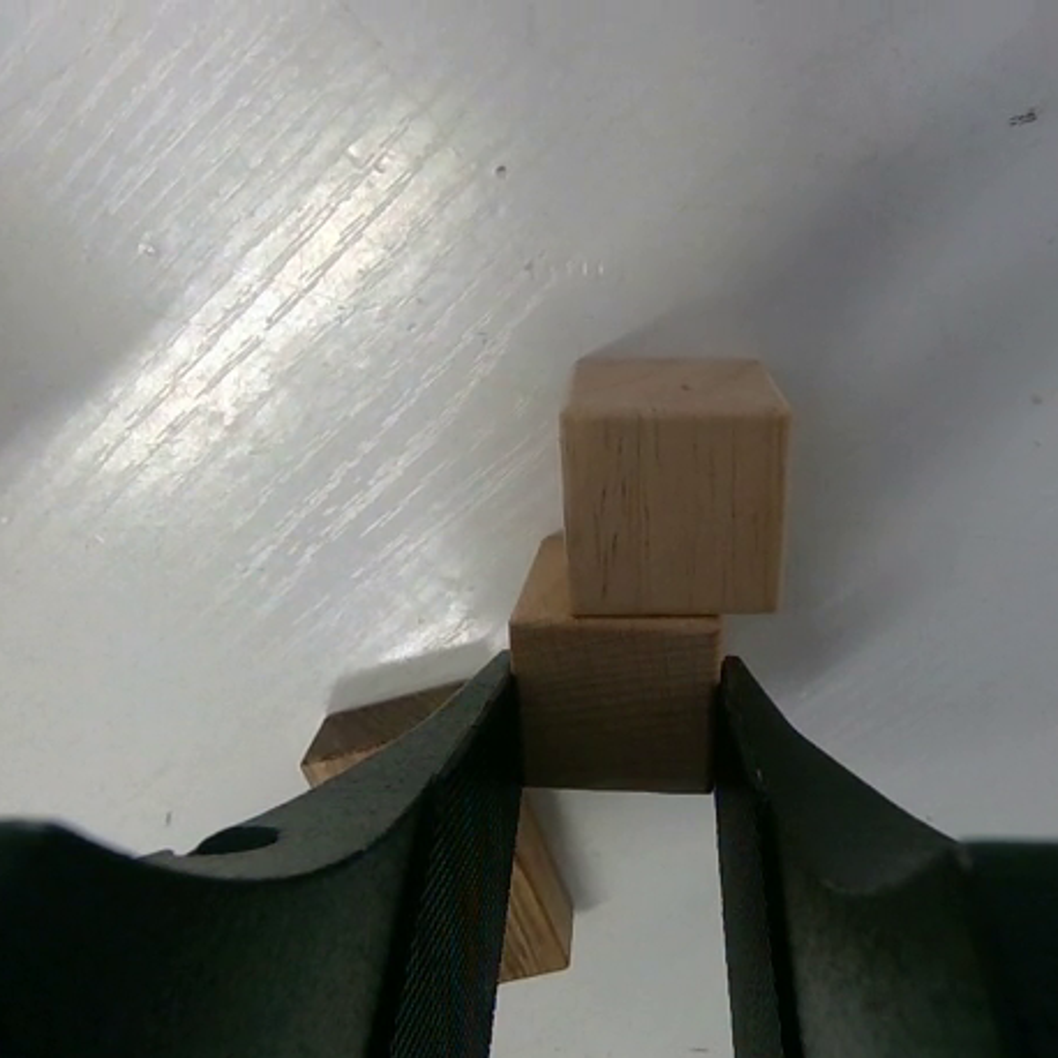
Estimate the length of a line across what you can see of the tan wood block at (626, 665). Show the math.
True size ≈ 2.9 cm
Edge pixels: (512, 661), (720, 669)
Apparent size = √((720 - 512)² + (669 - 661)²) = 208 px
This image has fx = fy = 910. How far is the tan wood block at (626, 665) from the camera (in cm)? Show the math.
Depth = focal length × true size / apparent size = 910 × 2.9 / 208 = 12.7 cm
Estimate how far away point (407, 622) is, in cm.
15.8
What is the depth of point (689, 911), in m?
0.19
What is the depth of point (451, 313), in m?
0.14
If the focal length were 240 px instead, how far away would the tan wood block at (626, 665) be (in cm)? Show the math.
Depth = focal length × true size / apparent size = 240 × 2.9 / 208 = 3.3 cm
